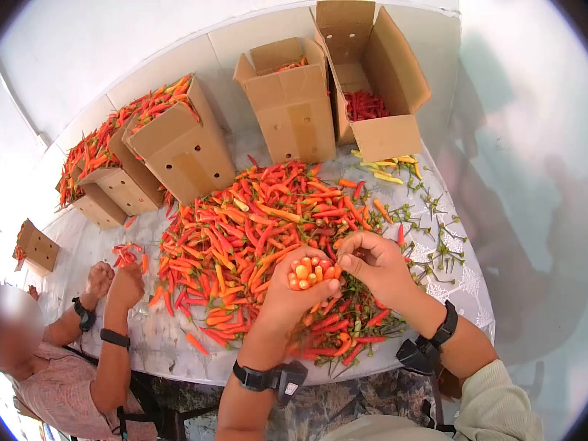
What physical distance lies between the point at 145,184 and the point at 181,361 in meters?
0.444

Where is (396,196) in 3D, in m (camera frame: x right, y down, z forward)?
(0.214, -0.051, 0.438)

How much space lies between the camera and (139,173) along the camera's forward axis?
1.552 feet

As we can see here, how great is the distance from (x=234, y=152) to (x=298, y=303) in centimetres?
50.4

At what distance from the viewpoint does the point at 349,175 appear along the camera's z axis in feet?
1.614

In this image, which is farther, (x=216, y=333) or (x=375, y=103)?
(x=375, y=103)

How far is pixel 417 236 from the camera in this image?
0.381 m

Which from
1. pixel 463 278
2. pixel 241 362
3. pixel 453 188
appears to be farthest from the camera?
pixel 453 188

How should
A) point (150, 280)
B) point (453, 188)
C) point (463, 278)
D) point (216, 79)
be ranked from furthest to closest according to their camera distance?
point (453, 188) > point (216, 79) > point (150, 280) > point (463, 278)

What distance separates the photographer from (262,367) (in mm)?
251

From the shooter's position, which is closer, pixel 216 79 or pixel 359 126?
pixel 359 126

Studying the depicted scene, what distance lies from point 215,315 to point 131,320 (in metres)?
0.246

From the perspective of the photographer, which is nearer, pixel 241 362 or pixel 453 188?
pixel 241 362

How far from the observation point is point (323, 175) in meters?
0.509

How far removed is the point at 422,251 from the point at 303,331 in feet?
0.828

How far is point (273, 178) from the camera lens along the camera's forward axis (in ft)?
1.470

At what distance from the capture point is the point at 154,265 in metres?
0.457

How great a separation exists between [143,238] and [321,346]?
0.525m

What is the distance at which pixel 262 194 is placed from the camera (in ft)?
1.390

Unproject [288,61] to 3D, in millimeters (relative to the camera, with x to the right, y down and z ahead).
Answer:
(-13, -464, 538)

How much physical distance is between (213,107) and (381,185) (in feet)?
1.672

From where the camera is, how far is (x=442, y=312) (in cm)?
23.0

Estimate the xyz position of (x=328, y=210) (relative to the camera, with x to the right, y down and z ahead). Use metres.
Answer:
(0.063, -0.017, 0.403)
